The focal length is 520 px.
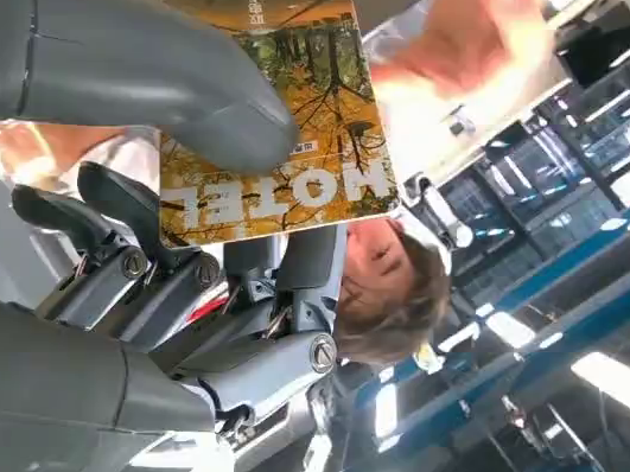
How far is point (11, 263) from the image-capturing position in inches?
49.37

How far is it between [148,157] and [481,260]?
188.27 inches

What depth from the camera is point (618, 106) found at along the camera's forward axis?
481.8 centimetres

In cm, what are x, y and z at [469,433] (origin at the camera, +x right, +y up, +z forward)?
(107.2, -138.1, 361.6)

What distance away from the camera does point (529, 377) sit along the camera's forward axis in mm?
3465

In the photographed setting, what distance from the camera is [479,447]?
3.58m

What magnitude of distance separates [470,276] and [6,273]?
4481mm

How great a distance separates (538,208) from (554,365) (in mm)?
1927

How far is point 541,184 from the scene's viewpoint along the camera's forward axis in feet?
16.33

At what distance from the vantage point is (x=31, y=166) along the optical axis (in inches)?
22.07

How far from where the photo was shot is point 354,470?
12.781ft

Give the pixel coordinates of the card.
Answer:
[331,102]

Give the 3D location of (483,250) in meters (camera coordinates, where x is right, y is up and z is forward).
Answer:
(1.632, -0.146, 5.087)

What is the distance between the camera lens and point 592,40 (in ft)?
9.18

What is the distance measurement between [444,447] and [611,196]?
2819 mm
